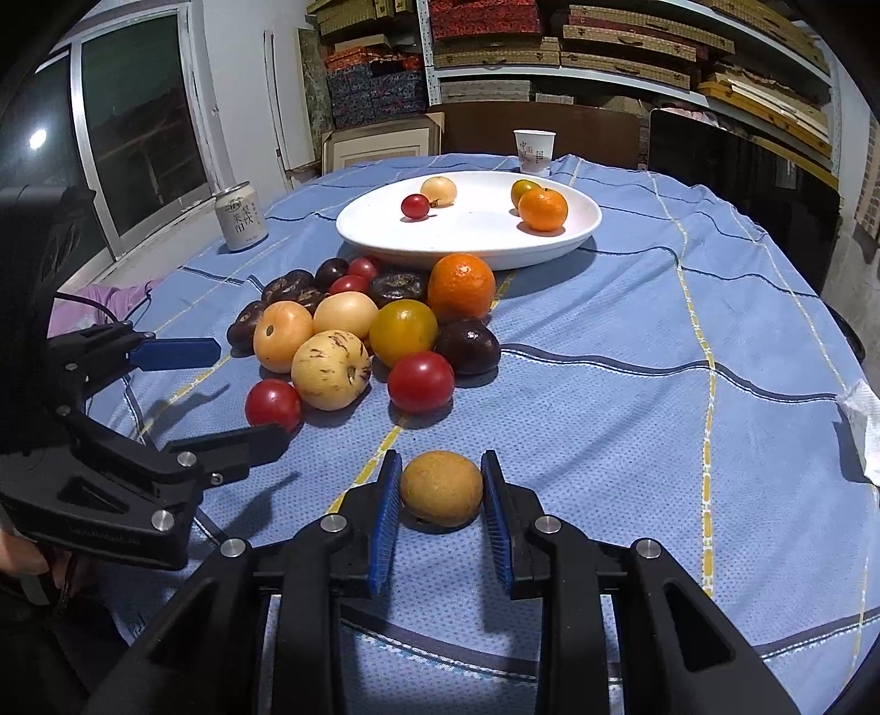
Sliding the orange seen at (462, 281) over to the small tan round fruit seen at (441, 485) would move it in the image in this vertical direction: down.
toward the orange seen at (462, 281), the camera-relative depth direction for the small tan round fruit seen at (441, 485): farther
For the red tomato seen at (423, 378) to end up where the orange seen at (462, 281) is, the camera-frame move is 0.8 in right, 2.1 in up and 1.4 in forward.
